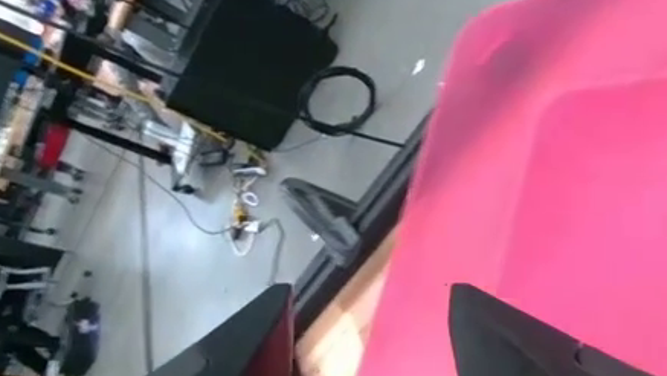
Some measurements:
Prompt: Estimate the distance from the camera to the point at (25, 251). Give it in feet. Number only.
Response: 13.9

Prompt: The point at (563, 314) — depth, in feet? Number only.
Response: 0.7

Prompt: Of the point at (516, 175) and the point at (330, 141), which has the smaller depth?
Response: point at (516, 175)

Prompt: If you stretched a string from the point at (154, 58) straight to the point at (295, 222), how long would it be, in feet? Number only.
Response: 4.4

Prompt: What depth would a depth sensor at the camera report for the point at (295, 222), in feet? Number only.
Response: 6.6

